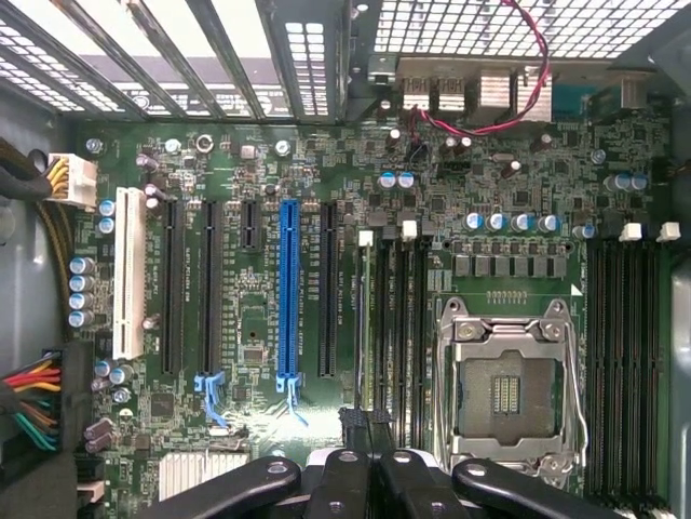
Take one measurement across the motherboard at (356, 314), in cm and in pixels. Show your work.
True size ~ 30.8 cm
Edge pixels: (80, 321), (663, 308)
Apparent size = sqrt((663 - 80)**2 + (321 - 308)**2) = 583 px
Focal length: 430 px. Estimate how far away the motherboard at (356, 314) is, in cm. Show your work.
Distance = focal length * true size / apparent size = 430 * 30.8 / 583 = 22.7 cm
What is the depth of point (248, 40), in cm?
14.6
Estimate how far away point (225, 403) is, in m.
0.224
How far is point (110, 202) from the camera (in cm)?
21.6
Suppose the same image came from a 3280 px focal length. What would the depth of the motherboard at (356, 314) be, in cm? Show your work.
Distance = focal length * true size / apparent size = 3280 * 30.8 / 583 = 173.3 cm
